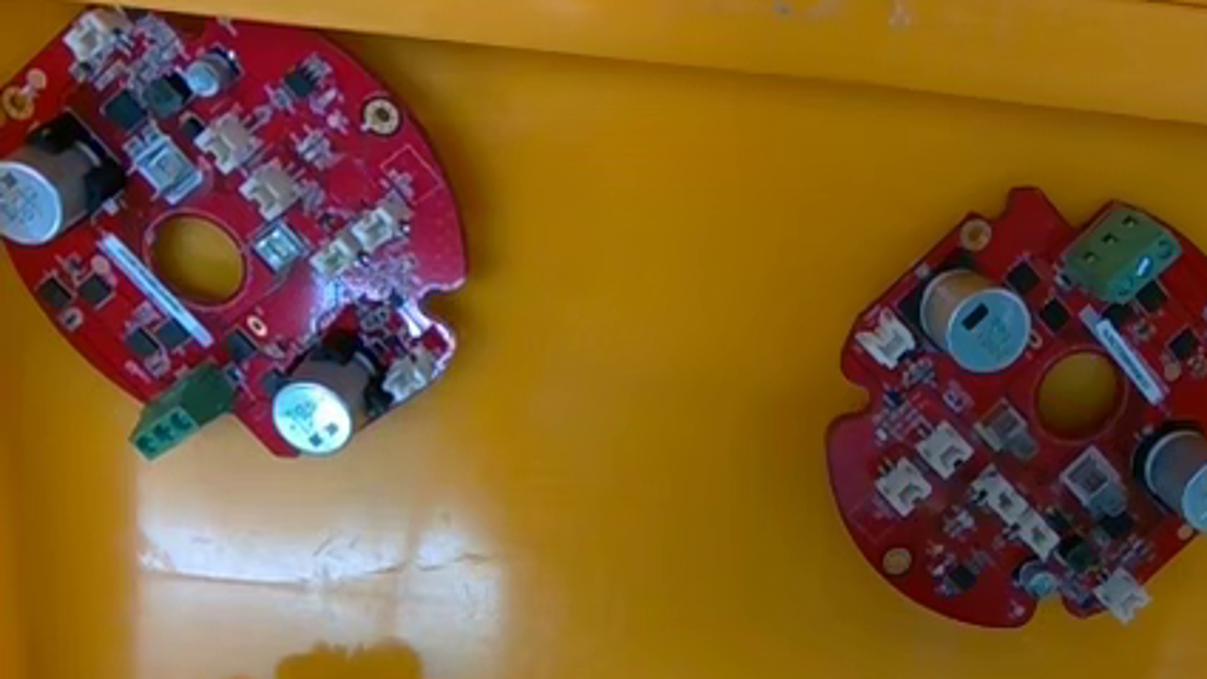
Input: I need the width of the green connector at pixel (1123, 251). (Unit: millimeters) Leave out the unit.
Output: 17
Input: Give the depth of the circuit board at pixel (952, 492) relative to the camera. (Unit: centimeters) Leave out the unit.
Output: 22.4
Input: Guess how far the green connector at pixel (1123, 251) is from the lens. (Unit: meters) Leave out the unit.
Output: 0.208
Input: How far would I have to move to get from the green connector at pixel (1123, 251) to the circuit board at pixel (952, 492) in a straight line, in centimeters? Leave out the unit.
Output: 5.8
